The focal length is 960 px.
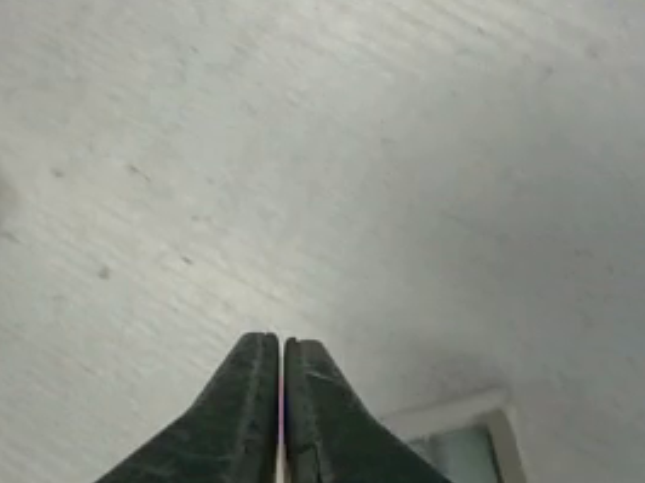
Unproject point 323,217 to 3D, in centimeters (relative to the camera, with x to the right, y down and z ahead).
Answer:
(0.0, -0.5, 20.8)

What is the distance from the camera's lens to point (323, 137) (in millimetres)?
206

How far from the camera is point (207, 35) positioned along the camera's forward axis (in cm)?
20.6

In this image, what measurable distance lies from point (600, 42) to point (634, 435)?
8.3cm

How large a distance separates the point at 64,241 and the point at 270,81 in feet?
0.198

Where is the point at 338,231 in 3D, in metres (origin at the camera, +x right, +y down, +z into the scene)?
(0.003, -0.002, 0.208)

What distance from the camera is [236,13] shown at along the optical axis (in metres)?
0.204

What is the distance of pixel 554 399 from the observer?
0.207m

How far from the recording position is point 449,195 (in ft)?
0.668

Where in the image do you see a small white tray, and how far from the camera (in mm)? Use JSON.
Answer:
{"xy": [469, 440], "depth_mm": 210}

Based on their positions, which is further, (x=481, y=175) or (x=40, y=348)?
(x=40, y=348)

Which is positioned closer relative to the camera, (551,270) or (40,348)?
(551,270)

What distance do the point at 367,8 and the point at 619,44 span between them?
2.04 inches

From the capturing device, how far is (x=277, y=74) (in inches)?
8.07

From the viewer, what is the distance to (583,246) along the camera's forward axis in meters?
0.201

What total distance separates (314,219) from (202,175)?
0.087 feet

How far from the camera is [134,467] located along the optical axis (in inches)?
3.59
